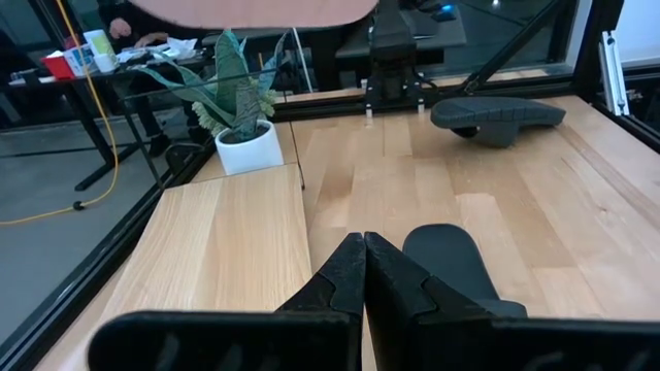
plant position in the image - (x=242, y=103)
pixel (x=222, y=290) z-depth - 30.5 centimeters.
shelf board position in the image - (x=232, y=237)
